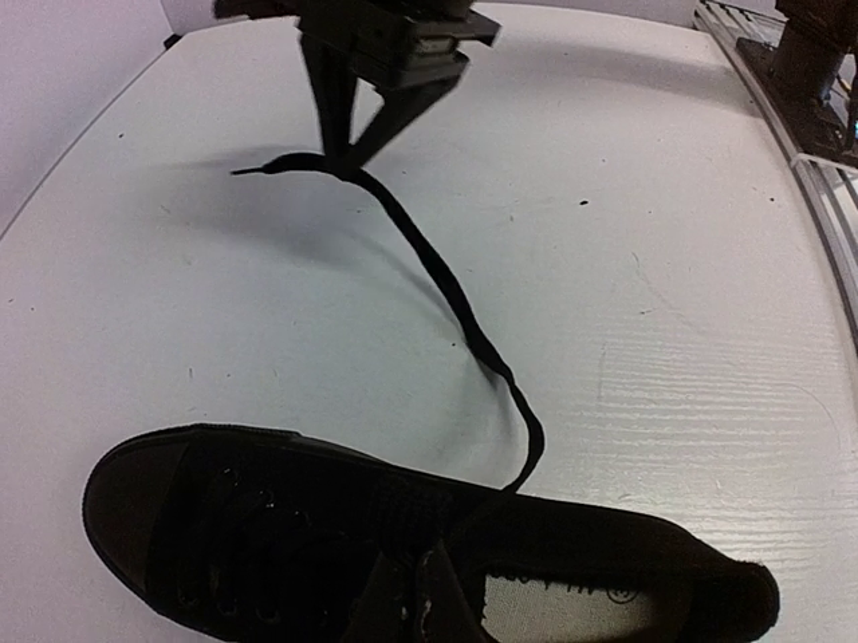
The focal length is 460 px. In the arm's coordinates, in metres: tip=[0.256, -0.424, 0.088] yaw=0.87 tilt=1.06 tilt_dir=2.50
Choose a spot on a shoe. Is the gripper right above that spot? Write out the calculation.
Shoe: at (251, 535)
Going straight down, the gripper lands at: (442, 564)
Offset right in the picture ≈ -0.059 m
Offset up in the picture ≈ 0.004 m
Picture right, in the arm's axes = (cos(yaw), sin(yaw)) = (cos(0.87), sin(0.87)) = (0.645, 0.764)
Picture up, in the arm's axes = (-sin(yaw), cos(yaw)) = (-0.764, 0.645)
Move = offset right × picture right + offset up × picture up = -0.059 × (0.645, 0.764) + 0.004 × (-0.764, 0.645) = (-0.041, -0.042) m
Goal = tip + move = (0.256, -0.424) + (-0.041, -0.042) = (0.215, -0.466) m
Length of the move = √((-0.041)² + (-0.042)²) = 0.059 m
Lined up (within 0.02 m)? 0.059 ≥ 0.02, so no
